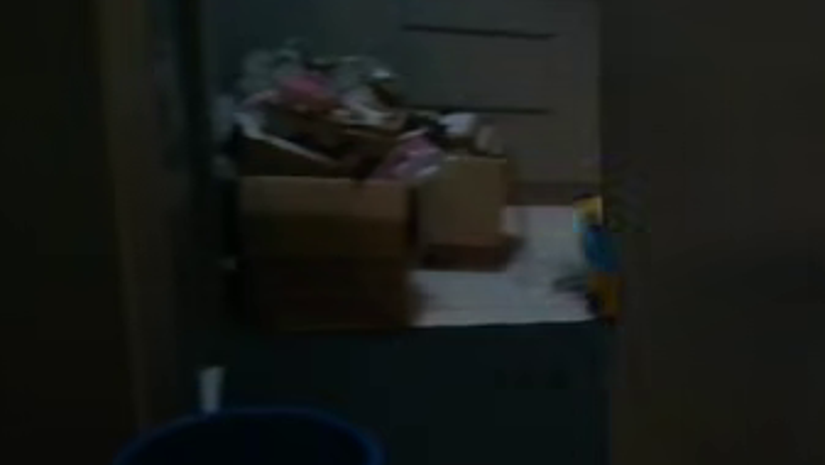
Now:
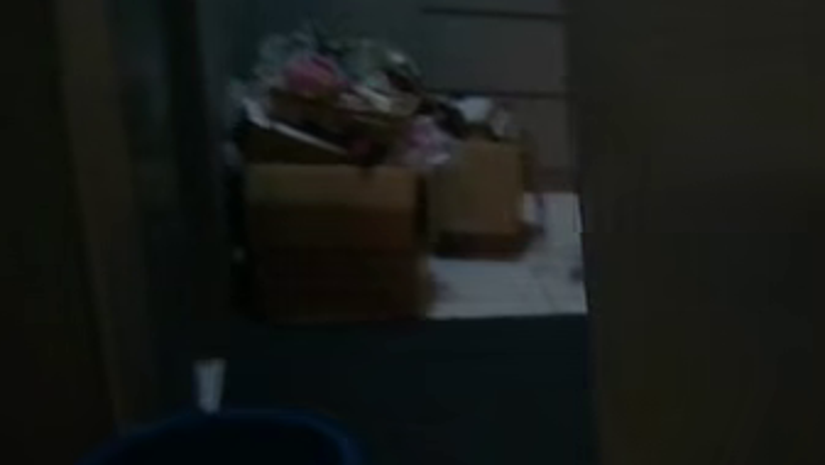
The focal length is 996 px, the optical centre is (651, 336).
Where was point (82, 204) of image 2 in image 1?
[115, 209]
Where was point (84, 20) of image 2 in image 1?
[124, 35]
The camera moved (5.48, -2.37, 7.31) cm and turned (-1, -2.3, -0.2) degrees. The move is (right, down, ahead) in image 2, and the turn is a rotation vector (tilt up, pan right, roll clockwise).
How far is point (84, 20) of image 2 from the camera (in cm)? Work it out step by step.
Same point in image 1: (124, 35)
Lens distortion: small
Without the rotation = (124, 35) rotated by (1, 2.3, 0.2) degrees = (173, 20)
Parallax in x = 173 - 84 = 89 px
Pixels from centre = 173 - 651 = -478 px
Depth = (focal length * move right - pixels from centre * move ahead) / parallax = (996 * 5.48 - (-478) * 7.31) / 89 = (5458.08 - (-3494.18)) / 89 = 8952.26 / 89 = 100.6 cm
